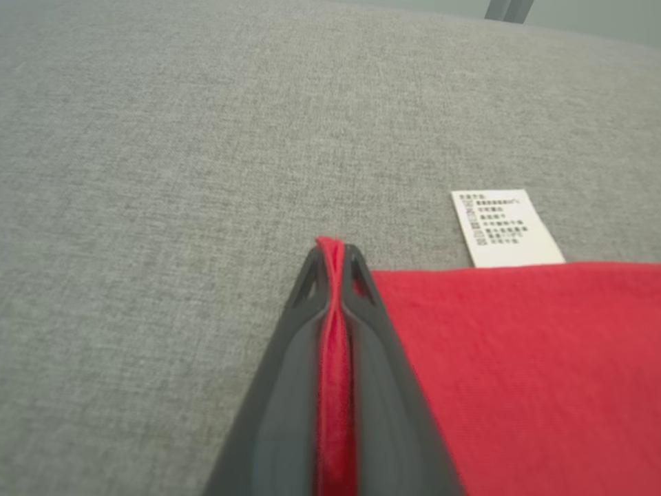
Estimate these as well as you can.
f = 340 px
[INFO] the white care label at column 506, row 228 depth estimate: 10.9cm
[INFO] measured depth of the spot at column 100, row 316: 8.8cm
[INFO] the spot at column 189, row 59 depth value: 15.8cm
